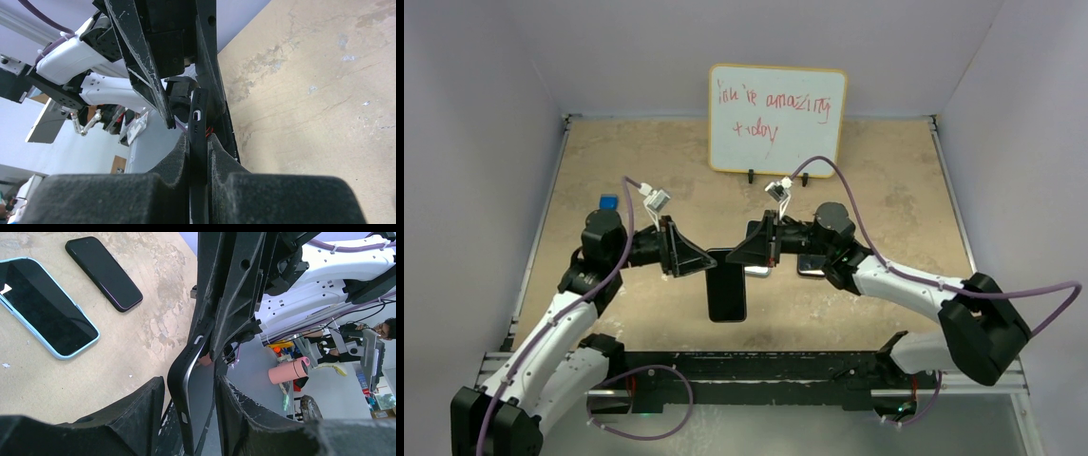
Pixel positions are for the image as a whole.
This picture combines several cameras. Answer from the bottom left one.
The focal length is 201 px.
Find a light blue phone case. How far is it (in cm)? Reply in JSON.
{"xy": [44, 309], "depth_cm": 28.1}
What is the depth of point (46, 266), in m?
0.316
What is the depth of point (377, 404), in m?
2.369
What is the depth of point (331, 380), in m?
2.547
